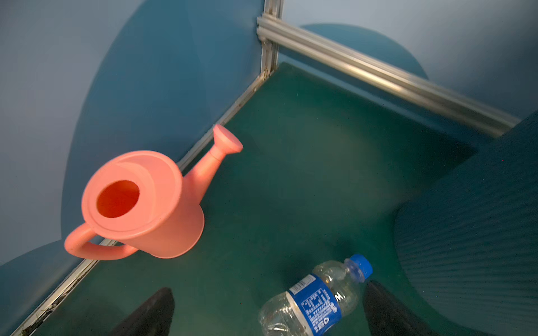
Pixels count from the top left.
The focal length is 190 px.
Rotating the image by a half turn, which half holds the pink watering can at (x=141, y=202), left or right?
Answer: right
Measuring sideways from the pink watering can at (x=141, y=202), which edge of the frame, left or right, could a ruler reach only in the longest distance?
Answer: right
